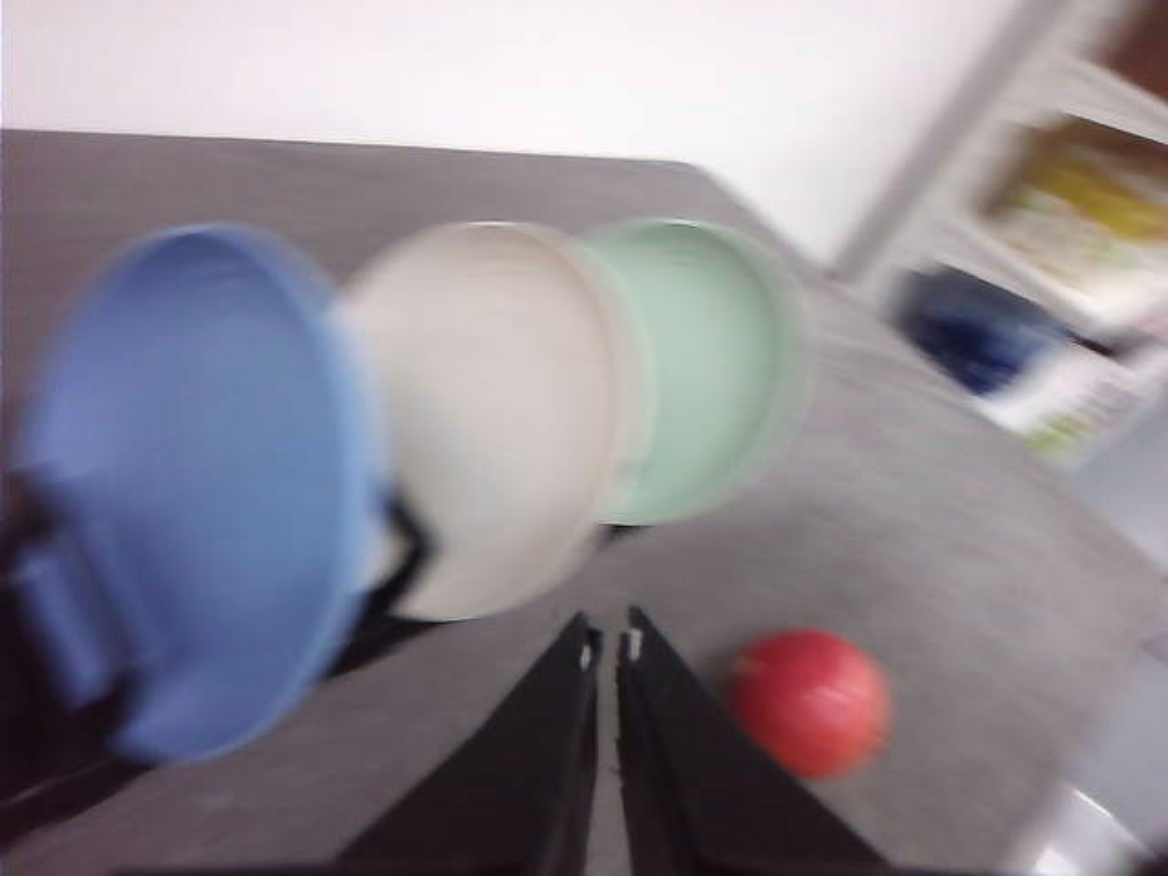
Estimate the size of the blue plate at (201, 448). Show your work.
Physical size ≈ 20.3 cm
Edge pixels: (198, 227), (206, 754)
Size in the image = √((206 − 198)² + (754 − 227)²) = 527 px
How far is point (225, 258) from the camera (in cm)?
33.3
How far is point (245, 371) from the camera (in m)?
0.346
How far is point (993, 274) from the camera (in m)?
1.619
